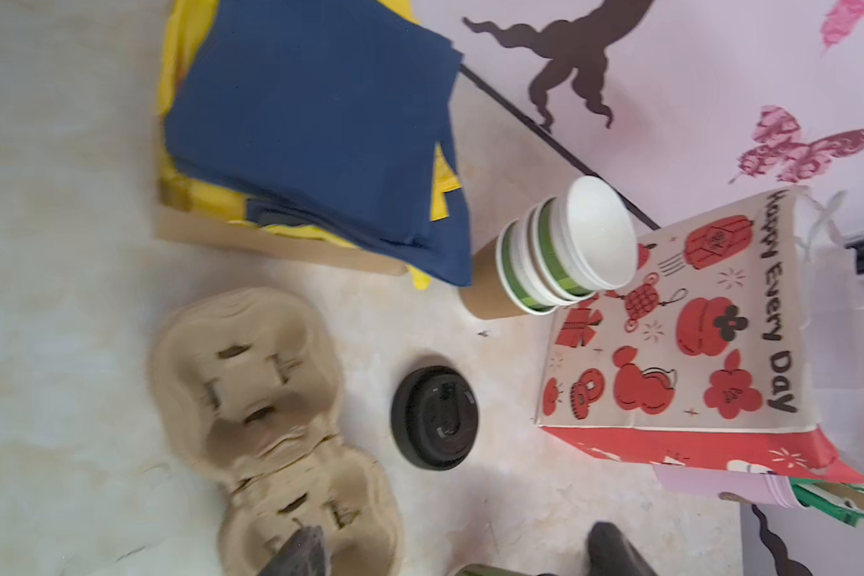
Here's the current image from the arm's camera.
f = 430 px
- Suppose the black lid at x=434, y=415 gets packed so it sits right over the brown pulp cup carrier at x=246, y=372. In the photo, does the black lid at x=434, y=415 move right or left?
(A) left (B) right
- (A)
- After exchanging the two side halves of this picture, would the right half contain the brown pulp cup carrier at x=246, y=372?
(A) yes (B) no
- (A)
